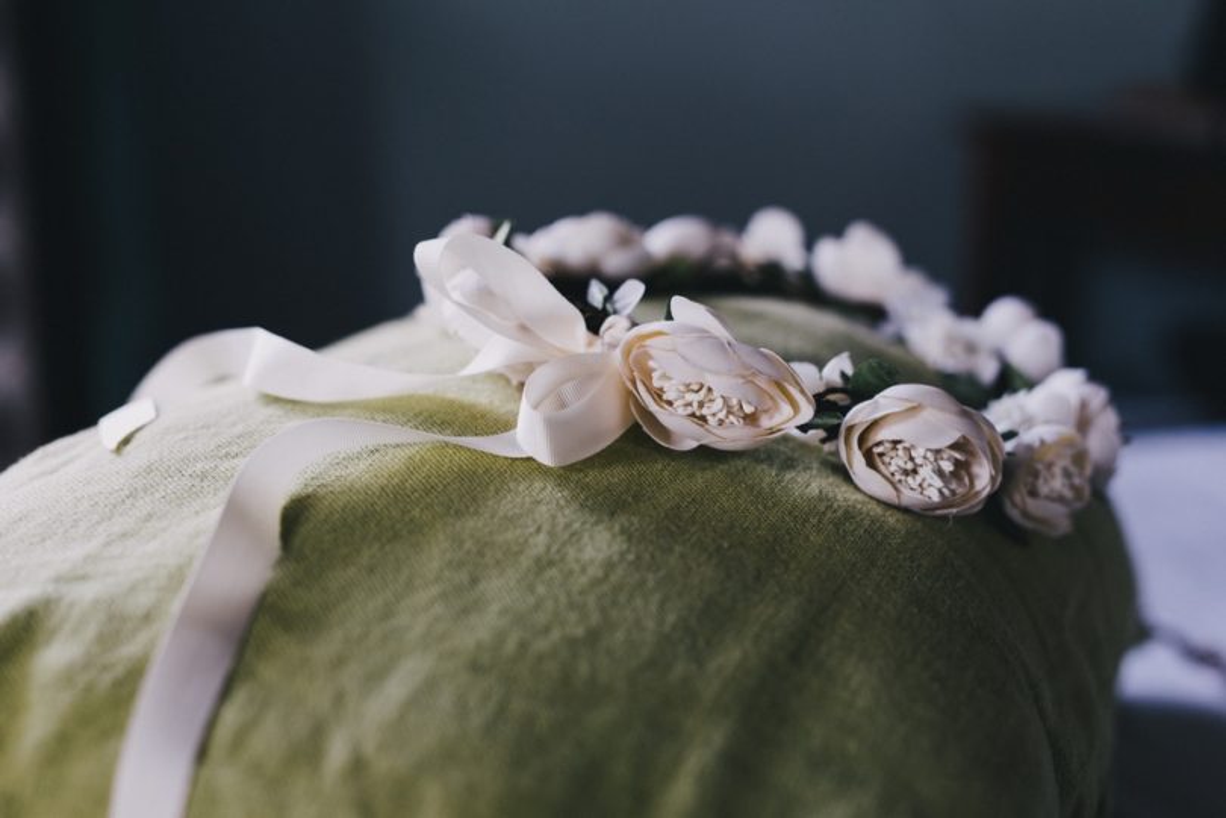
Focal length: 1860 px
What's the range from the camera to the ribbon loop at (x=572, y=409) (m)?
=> The depth is 0.399 m.
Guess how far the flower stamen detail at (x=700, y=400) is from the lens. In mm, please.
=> Close to 400 mm.
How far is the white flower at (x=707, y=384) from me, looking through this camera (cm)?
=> Close to 39.5 cm.
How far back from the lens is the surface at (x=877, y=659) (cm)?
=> About 36.9 cm.
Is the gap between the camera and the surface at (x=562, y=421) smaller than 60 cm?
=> Yes.
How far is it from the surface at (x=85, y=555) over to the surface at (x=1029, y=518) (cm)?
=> 22.0 cm or so.
